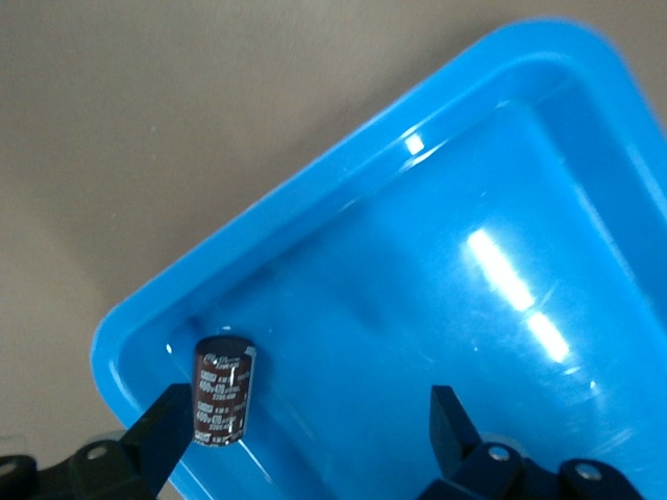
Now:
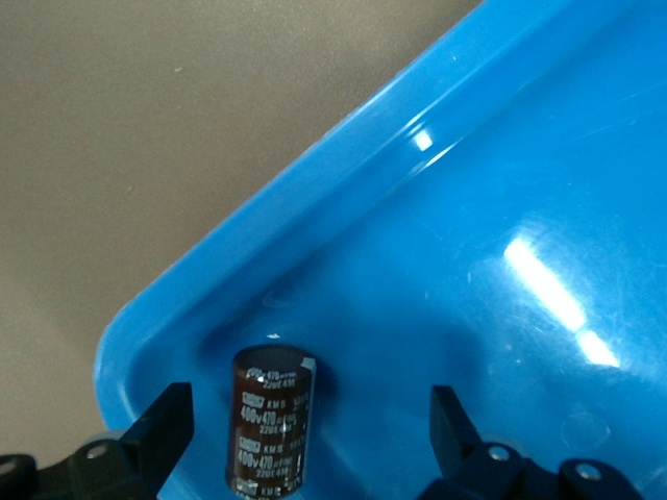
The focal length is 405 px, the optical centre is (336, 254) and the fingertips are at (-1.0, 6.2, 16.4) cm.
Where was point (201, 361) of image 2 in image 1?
[171, 346]
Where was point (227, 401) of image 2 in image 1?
[190, 375]
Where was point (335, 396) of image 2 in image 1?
[271, 373]
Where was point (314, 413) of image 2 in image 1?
[253, 386]
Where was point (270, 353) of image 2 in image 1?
[222, 342]
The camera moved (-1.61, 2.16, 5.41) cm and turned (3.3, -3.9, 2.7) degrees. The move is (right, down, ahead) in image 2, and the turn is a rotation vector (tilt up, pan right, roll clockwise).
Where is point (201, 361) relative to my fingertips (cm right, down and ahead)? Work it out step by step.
In image 1: (171, 346)
Lens distortion: small
Without the rotation = (171, 346) rotated by (-3.3, 3.9, -2.7) degrees = (205, 375)
Disparity in y = 375 - 361 = 14 px
Pixels from centre = 375 - 254 = 121 px
Depth = (focal length · move down - pixels from centre · move ahead) / disparity = (405 · 2.16 - 121 · 5.41) / 14 = (874.8 - 654.61) / 14 = 220.19 / 14 = 15.7 cm
Right of the camera = (x - centre x) · depth / focal length = (201 - 336) · 15.7 / 405 = -5.2 cm
Down from the camera = (y - centre y) · depth / focal length = (361 - 254) · 15.7 / 405 = 4.1 cm
Offset = (right, down, depth) - fingertips = (-5.2, 4.1, 15.7) - (-1.0, 6.2, 16.4) = (-4.2, -2.1, -0.7) cm
If I closed now, would that point be between the fingertips? no
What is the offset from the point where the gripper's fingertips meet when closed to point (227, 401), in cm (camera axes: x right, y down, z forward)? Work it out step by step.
In image 1: (190, 375)
Lens distortion: small
Without the rotation = (190, 375) rotated by (-3.3, 3.9, -2.7) degrees = (224, 404)
Disparity in x = 224 - 227 = -3 px, too small to triangulate
Depth by eye ≈ 15.7 cm
Right of the camera = (x - centre x) · depth / focal length = (227 - 336) · 15.7 / 405 = -4.2 cm
Down from the camera = (y - centre y) · depth / focal length = (401 - 254) · 15.7 / 405 = 5.7 cm
Offset = (right, down, depth) - fingertips = (-4.2, 5.7, 15.7) - (-1.0, 6.2, 16.4) = (-3.2, -0.5, -0.7) cm
If I closed now, would that point be between the fingertips? maybe
